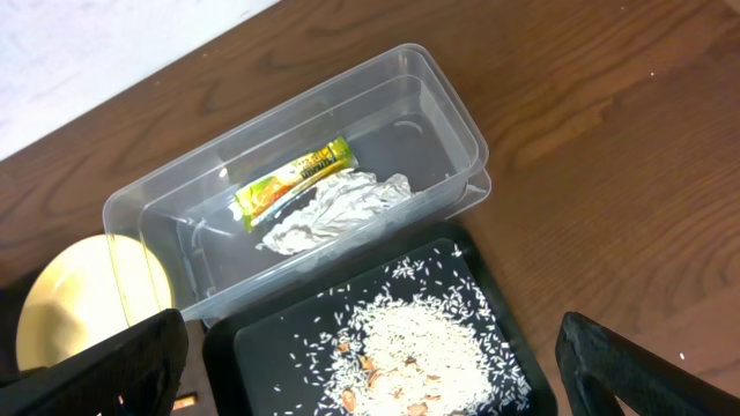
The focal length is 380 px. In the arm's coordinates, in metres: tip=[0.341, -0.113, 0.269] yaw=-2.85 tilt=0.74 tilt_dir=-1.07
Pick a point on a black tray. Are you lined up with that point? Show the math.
Black tray: pixel (245, 377)
Going straight down, the gripper lands at: (421, 327)
Error right in the image ≈ -0.173 m
Error up in the image ≈ -0.049 m
Image right, in the arm's axes = (cos(yaw), sin(yaw)) = (cos(-2.85), sin(-2.85)) = (-0.958, -0.287)
Image up, in the arm's axes = (-sin(yaw), cos(yaw)) = (0.287, -0.958)
Move = error right · image right + error up · image up = -0.173 · (-0.958, -0.287) + (-0.049) · (0.287, -0.958) = (0.152, 0.097) m
Target = tip + move = (0.341, -0.113) + (0.152, 0.097) = (0.493, -0.016) m
Distance to move = √(0.152² + 0.097²) = 0.180 m
Lined up (within 0.02 m)? 0.180 ≥ 0.02, so no
